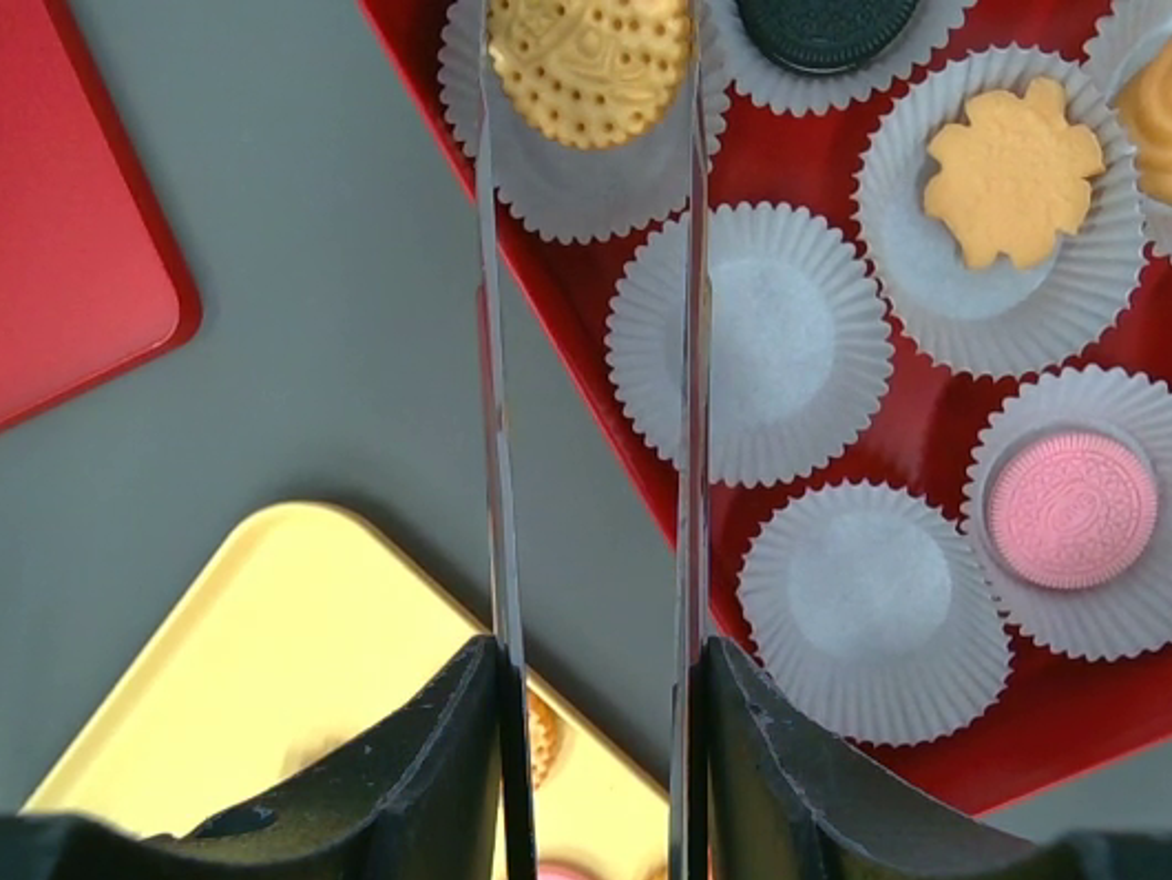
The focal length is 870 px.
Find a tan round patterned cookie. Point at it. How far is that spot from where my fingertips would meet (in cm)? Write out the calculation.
Where the fingertips would meet: pixel (606, 656), depth ≈ 14.9 cm
Tan round patterned cookie: pixel (591, 71), depth ≈ 21.9 cm
Ahead = object depth - fingertip depth = 21.9 - 14.9 = 7.0 cm
Right of the fingertips ≈ -0.6 cm
Down from the fingertips ≈ -13.9 cm
Distance = sqrt(ahead^2 + right^2 + down^2) = sqrt(7.0^2 + (-0.6)^2 + (-13.9)^2) = 15.6 cm
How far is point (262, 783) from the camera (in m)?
0.310
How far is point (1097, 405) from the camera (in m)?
0.224
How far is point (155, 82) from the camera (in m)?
0.263
